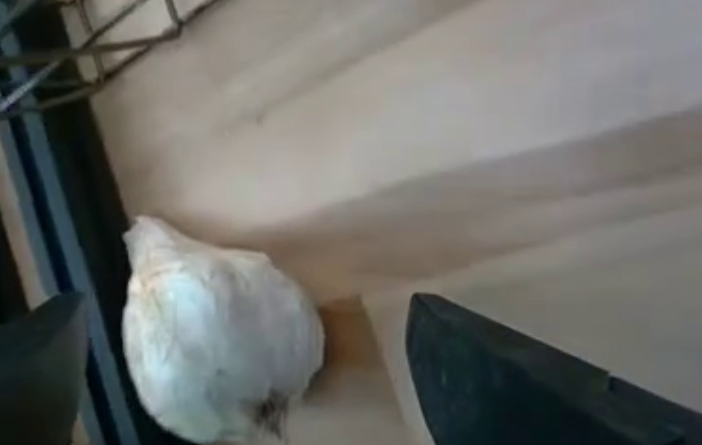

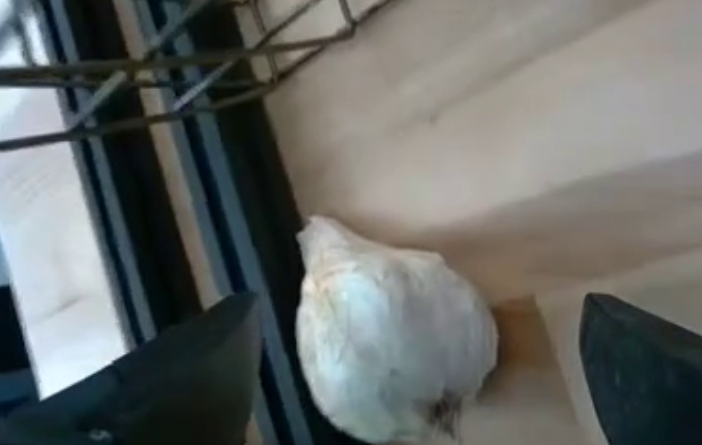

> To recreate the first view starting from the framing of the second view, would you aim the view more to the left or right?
Right.
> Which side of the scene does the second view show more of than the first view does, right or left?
Left.
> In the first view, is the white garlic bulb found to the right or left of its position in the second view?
Left.
